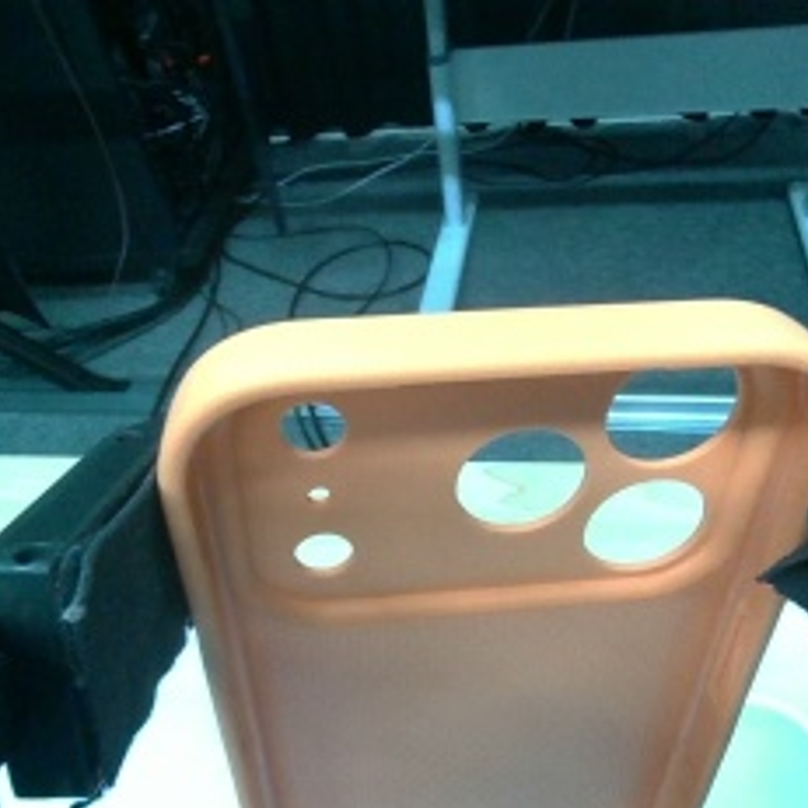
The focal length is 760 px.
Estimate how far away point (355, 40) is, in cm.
182.7
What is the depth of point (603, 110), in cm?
148.8
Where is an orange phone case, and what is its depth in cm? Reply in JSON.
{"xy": [477, 683], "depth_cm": 10.2}
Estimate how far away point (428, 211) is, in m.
1.780
